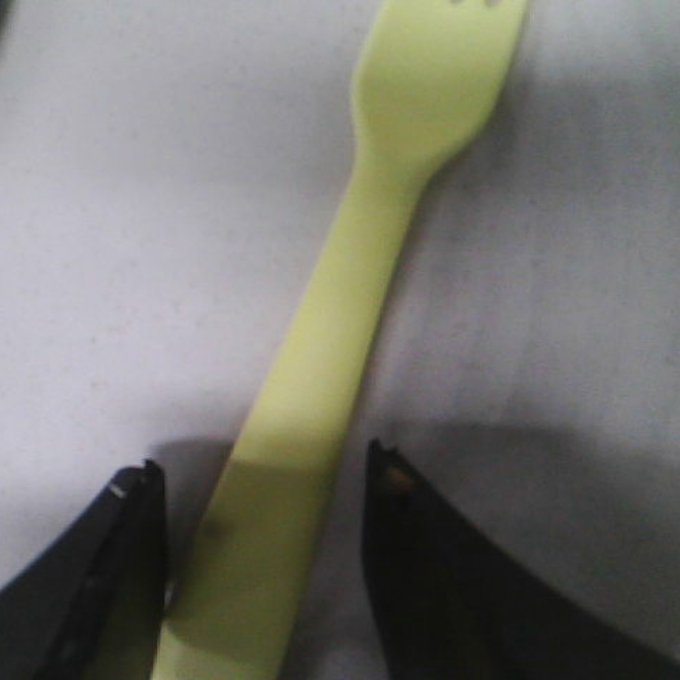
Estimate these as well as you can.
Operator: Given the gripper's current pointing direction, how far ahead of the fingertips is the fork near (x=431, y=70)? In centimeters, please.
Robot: 3.4 cm
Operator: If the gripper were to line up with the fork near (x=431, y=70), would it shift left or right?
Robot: right
